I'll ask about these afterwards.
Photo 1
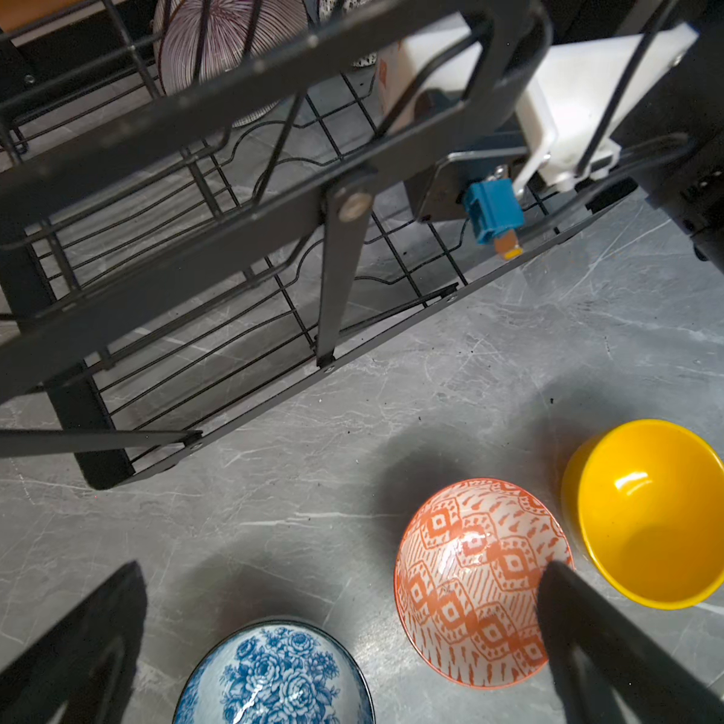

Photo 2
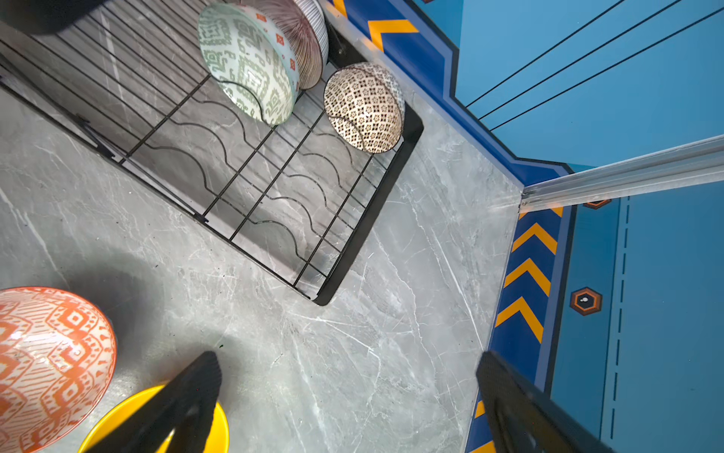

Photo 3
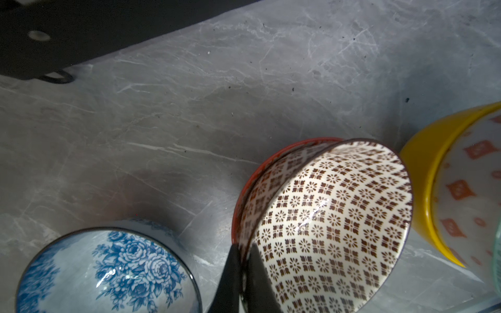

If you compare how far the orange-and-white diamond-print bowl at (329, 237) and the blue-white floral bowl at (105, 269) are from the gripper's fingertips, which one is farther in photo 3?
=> The blue-white floral bowl.
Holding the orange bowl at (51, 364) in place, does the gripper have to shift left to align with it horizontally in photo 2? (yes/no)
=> Yes.
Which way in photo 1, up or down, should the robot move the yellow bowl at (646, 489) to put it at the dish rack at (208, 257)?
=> Up.
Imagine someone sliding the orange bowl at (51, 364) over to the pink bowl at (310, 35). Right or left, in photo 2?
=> Right.
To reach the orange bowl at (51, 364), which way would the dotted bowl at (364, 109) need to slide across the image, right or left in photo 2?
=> Left.
